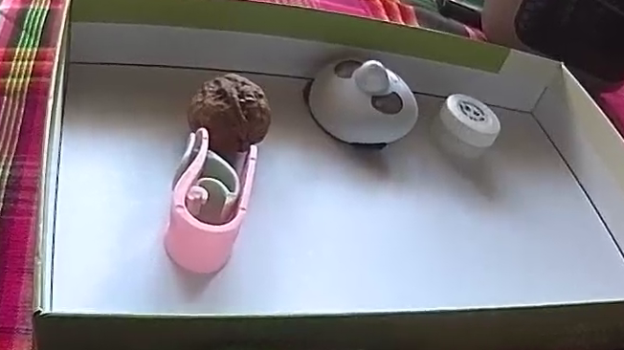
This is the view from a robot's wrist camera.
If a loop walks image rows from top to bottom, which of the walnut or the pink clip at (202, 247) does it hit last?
The pink clip.
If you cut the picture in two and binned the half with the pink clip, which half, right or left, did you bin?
Left.
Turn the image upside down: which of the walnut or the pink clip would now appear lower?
The walnut.
